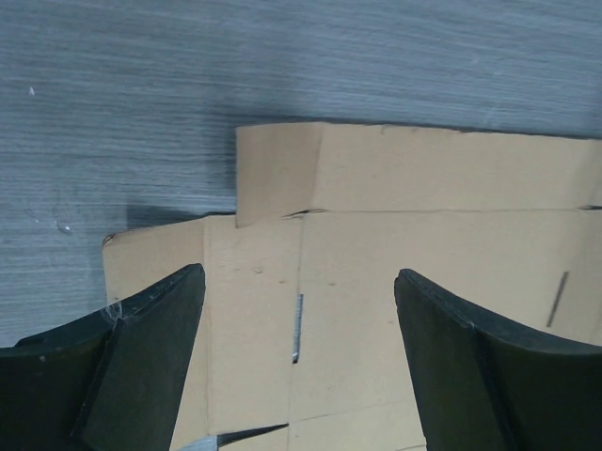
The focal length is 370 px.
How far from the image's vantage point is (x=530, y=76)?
25.7cm

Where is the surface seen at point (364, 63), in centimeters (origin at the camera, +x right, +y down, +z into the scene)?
(3.8, -9.9, 22.2)

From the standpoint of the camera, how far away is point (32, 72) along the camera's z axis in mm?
178

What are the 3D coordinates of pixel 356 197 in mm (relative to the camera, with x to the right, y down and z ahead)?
(37, -20, 250)

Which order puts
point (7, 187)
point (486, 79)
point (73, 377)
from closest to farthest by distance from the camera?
1. point (73, 377)
2. point (7, 187)
3. point (486, 79)

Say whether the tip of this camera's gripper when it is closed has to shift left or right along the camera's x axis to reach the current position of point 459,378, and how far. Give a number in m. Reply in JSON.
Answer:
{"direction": "right", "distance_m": 0.040}

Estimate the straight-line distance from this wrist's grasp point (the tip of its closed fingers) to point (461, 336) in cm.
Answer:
7.5

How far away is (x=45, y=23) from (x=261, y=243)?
0.523 feet

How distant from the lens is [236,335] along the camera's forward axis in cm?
25.9

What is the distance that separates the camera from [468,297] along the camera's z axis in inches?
12.28

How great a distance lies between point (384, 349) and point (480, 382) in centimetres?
23.8

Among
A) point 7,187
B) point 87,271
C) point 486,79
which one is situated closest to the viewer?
point 7,187

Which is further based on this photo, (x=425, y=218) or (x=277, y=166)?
(x=425, y=218)

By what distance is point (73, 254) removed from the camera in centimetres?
21.1

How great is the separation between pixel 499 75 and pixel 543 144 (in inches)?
2.79

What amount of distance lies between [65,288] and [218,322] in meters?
0.095

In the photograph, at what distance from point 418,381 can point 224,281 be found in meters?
0.153

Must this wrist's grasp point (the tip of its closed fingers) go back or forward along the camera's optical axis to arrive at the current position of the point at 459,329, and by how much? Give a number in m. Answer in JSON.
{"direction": "back", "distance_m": 0.061}

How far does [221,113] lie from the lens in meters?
0.209

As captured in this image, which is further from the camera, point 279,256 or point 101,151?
point 279,256

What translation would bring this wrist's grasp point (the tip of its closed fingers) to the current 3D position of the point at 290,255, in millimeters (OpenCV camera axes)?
(-6, 2, 101)

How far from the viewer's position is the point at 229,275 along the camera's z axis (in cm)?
24.3

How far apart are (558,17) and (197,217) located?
276mm

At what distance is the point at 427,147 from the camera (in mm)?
252

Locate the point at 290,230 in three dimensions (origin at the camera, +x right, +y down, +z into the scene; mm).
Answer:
(-8, 2, 244)

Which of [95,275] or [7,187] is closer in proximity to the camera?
[7,187]

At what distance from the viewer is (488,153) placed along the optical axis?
0.268 metres
